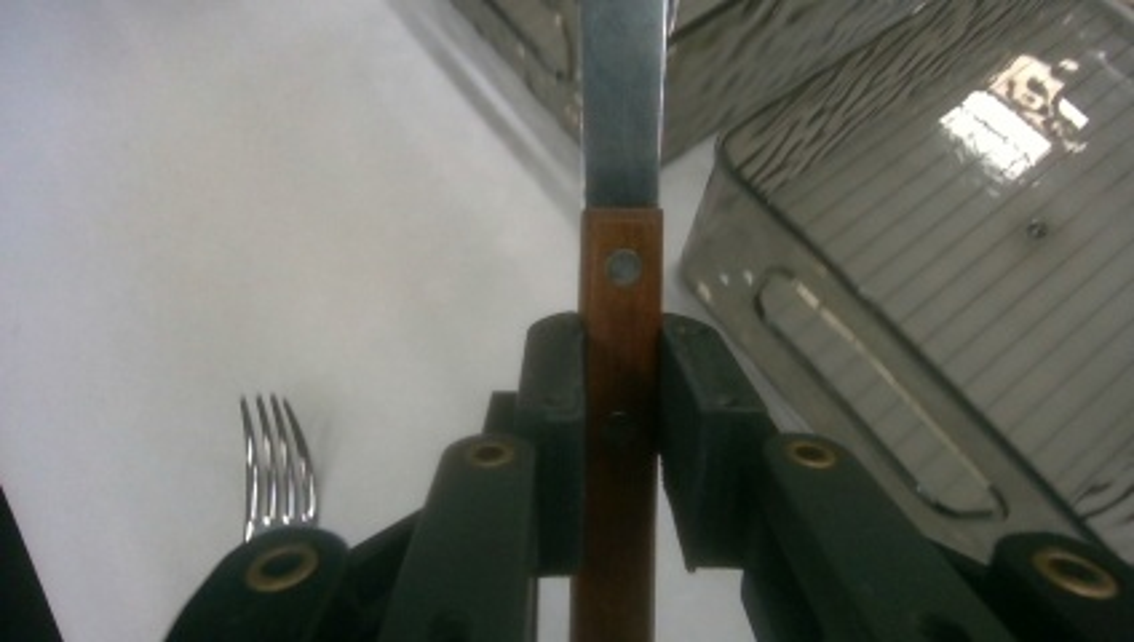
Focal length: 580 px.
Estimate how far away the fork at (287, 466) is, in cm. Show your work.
Physical span ≈ 2.3 cm
Opposite edges: (248, 468), (312, 466)
Apparent span = √((312 − 248)² + (468 − 466)²) = 64 px
Depth = focal length × physical span ÷ apparent span = 580 × 2.3 ÷ 64 = 20.8 cm
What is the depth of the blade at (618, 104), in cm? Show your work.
Physical span ≈ 1.1 cm
Opposite edges: (584, 104), (661, 104)
Apparent span = 661 − 584 = 77 px
Depth = focal length × physical span ÷ apparent span = 580 × 1.1 ÷ 77 = 8.3 cm
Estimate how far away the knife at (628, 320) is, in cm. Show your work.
Physical span ≈ 1.1 cm
Opposite edges: (584, 320), (659, 321)
Apparent span = √((659 − 584)² + (321 − 320)²) = 75 px
Depth = focal length × physical span ÷ apparent span = 580 × 1.1 ÷ 75 = 8.5 cm
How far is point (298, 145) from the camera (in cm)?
24.8
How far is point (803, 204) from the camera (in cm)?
23.4
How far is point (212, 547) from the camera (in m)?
0.195
